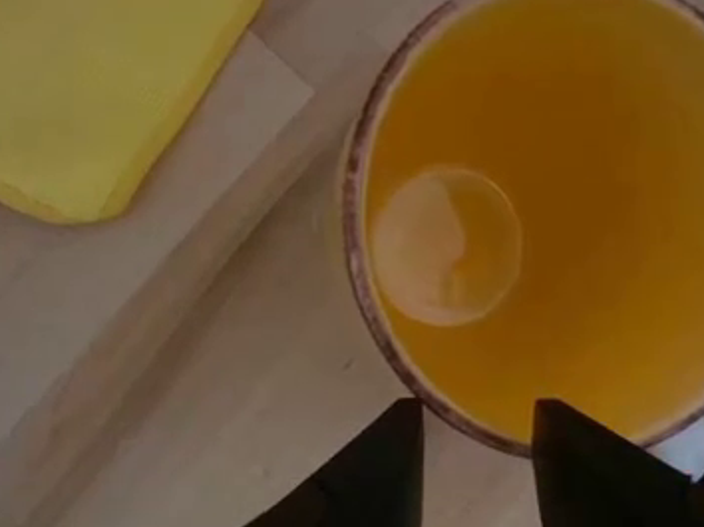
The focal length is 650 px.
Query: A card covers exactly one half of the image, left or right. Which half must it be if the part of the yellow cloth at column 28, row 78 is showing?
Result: Right.
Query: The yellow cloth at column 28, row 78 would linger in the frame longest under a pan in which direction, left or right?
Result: Left.
